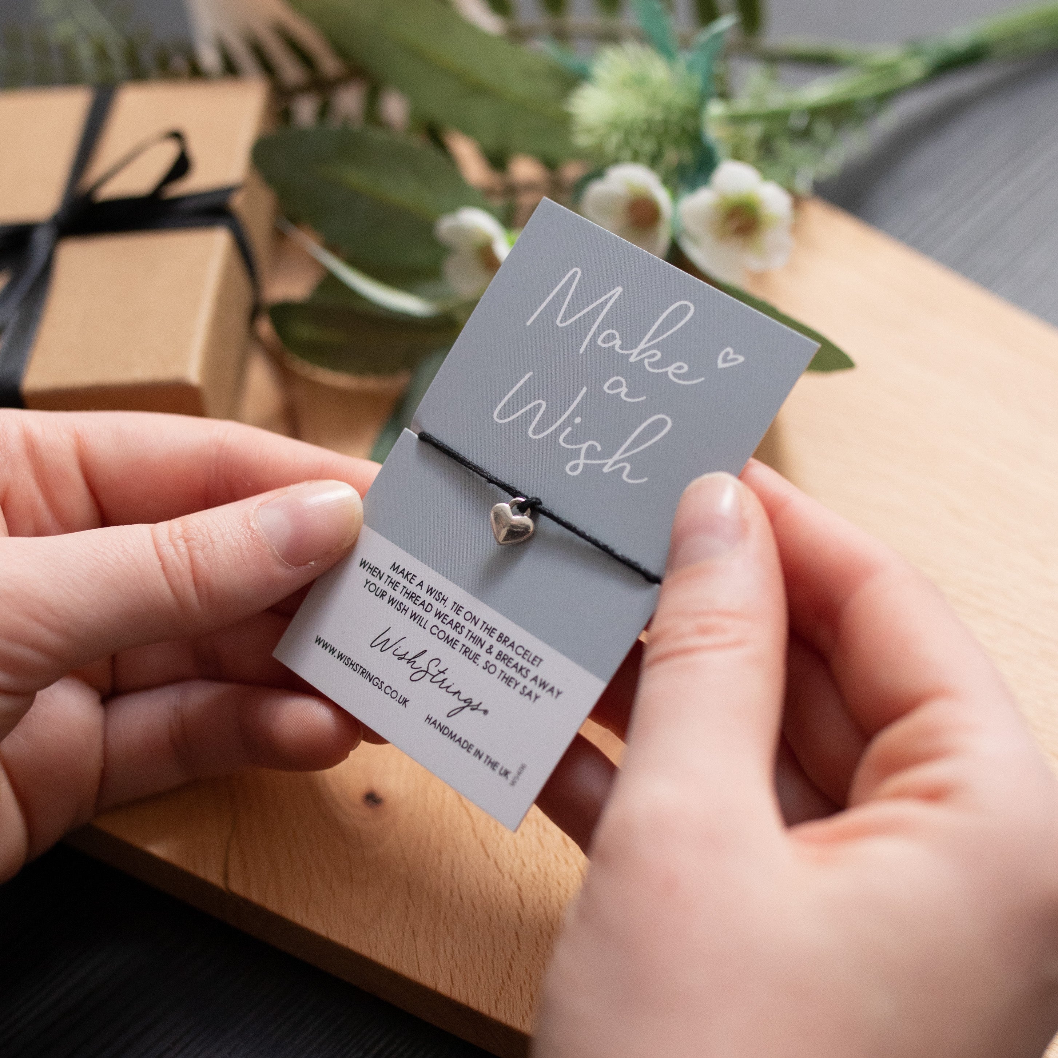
Work out how far point (404, 259) is from the camera's viewpoint.
A) 166 millimetres
B) 306 millimetres
-> B
Let me know the depth of the black cord bracelet at (536, 506).
A) 377 millimetres
B) 211 millimetres
-> B
Could you check if the grey wish card at (571, 441) is closer to the camera than 86 millimetres?
A) No
B) Yes
-> A
What's the straight distance from the grey wish card at (571, 441) over to point (695, 334)?
A) 26 millimetres
B) 48 millimetres
-> A
Camera distance of point (274, 168)?
A) 195 millimetres
B) 691 millimetres
C) 297 millimetres
D) 453 millimetres
-> C
Roughly how far is point (404, 259) from the black cord bracelet at (536, 506) in the actual scene?
A) 189 millimetres
B) 308 millimetres
C) 116 millimetres
D) 501 millimetres
-> C
Can you measure point (464, 544) to point (274, 168)?
A) 68 millimetres
B) 36 millimetres
C) 129 millimetres
-> C
Camera distance of point (695, 334)?
A) 206 millimetres
B) 450 millimetres
C) 94 millimetres
-> A
